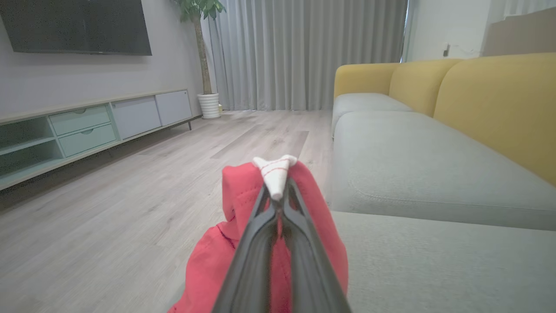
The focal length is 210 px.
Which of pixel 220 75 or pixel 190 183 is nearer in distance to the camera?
pixel 190 183

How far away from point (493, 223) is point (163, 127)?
2534mm

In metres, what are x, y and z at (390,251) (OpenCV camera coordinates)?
(0.168, 0.128, 0.312)

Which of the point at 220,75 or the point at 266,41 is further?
the point at 220,75

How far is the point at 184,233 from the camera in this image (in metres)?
0.94

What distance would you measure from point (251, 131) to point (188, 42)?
1.79 meters

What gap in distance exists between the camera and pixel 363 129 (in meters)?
0.99

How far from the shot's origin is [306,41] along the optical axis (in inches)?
130.42

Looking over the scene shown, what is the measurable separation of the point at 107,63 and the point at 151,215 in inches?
71.21

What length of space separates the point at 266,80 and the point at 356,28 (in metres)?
1.59

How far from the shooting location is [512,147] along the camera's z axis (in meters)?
0.71

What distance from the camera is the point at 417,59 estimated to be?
2.42 m

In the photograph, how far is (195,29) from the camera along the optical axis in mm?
2939

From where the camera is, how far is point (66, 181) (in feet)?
4.85

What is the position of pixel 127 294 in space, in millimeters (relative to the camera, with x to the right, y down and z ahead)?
(-495, 427, 676)

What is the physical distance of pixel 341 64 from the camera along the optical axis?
130.72 inches

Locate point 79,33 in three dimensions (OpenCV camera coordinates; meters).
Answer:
(-1.607, -1.075, 1.614)

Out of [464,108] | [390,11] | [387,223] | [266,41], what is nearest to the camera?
[387,223]

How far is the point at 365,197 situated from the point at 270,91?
3.51 m

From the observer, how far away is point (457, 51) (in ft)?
5.30

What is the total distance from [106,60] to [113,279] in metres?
2.14

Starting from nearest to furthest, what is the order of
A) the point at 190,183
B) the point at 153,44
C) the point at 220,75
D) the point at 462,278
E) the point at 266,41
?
the point at 462,278 → the point at 190,183 → the point at 153,44 → the point at 266,41 → the point at 220,75

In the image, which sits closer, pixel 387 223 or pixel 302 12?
pixel 387 223
